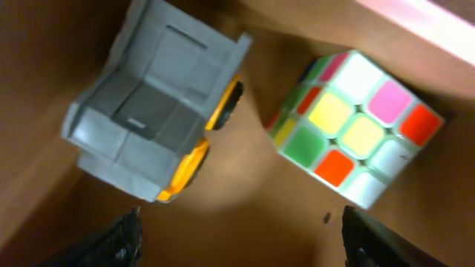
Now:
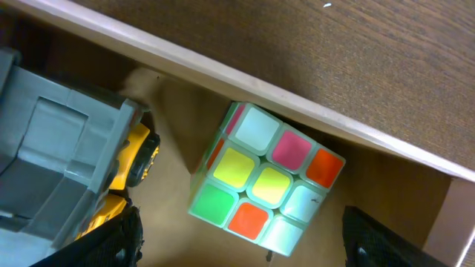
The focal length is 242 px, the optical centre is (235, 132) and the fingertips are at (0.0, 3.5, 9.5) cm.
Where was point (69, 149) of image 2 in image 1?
[187, 77]
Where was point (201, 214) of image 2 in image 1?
[291, 155]
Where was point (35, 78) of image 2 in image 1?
[167, 7]
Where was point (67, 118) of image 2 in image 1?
[189, 47]
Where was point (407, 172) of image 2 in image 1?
out of view
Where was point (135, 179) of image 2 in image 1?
[221, 122]
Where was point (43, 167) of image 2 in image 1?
[163, 92]
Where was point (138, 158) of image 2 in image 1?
[229, 100]
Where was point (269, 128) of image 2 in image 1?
[370, 77]
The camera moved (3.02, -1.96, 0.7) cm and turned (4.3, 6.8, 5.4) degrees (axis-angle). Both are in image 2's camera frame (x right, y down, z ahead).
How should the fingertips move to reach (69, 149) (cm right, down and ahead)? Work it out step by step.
Same point in image 1: (187, 77)
Lens distortion: small
With the camera's turn undone = (187, 77) rotated by (-4.3, -6.8, -5.4) degrees = (153, 101)
Shift in x = 153 − 69 = 84 px
Pixels from centre = 153 − 235 = -82 px
Depth = (focal length × move right − pixels from centre × move ahead) ÷ shift = (242 × 3.02 − (-82) × 0.7) ÷ 84 = (730.84 − (-57.4)) ÷ 84 = 788.24 ÷ 84 = 9.4 cm
Right of the camera = (x − centre x) × depth ÷ focal length = (69 − 235) × 9.4 ÷ 242 = -6.4 cm
Down from the camera = (y − centre y) × depth ÷ focal length = (149 − 132) × 9.4 ÷ 242 = 0.7 cm
From the fingertips = (right, down, depth) − fingertips = (-6.4, 0.7, 9.4) − (0.0, 3.5, 9.5) = (-6.4, -2.8, -0.1) cm
Is that point where the fingertips would close? no
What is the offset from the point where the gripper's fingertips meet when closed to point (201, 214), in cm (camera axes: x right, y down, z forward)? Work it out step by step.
Same point in image 1: (291, 155)
Lens distortion: small
With the camera's turn undone = (291, 155) rotated by (-4.3, -6.8, -5.4) degrees = (265, 169)
Shift in x = 265 − 201 = 64 px
Pixels from centre = 265 − 235 = 30 px
Depth = (focal length × move right − pixels from centre × move ahead) ÷ shift = (242 × 3.02 − 30 × 0.7) ÷ 64 = (730.84 − 21) ÷ 64 = 709.84 ÷ 64 = 11.1 cm
Right of the camera = (x − centre x) × depth ÷ focal length = (201 − 235) × 11.1 ÷ 242 = -1.6 cm
Down from the camera = (y − centre y) × depth ÷ focal length = (214 − 132) × 11.1 ÷ 242 = 3.8 cm
From the fingertips = (right, down, depth) − fingertips = (-1.6, 3.8, 11.1) − (0.0, 3.5, 9.5) = (-1.6, 0.3, 1.6) cm
Is that point where the fingertips would close? maybe
